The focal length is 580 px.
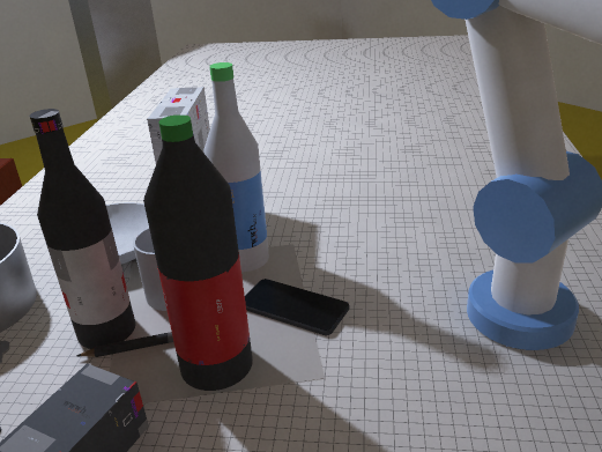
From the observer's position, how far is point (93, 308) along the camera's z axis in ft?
2.305

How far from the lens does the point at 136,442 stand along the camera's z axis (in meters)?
0.608

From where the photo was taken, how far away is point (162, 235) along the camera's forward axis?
564 mm

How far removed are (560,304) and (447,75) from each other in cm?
110.1

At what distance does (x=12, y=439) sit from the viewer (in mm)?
535

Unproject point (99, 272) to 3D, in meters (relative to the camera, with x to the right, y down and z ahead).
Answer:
(-0.240, 0.055, 0.686)

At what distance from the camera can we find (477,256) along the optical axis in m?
0.869

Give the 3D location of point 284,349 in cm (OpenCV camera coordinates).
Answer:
(-2.0, 15.3, 71.6)

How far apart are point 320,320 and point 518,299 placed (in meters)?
0.243

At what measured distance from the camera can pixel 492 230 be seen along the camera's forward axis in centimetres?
65.7

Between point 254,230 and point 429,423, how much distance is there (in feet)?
1.202

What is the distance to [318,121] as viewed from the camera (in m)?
1.399

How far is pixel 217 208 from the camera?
561mm

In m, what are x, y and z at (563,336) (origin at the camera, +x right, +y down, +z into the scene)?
(0.312, 0.132, 0.687)

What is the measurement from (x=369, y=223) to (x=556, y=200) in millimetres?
398

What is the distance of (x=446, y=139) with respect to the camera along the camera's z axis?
1262 mm

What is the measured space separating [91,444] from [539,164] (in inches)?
20.88
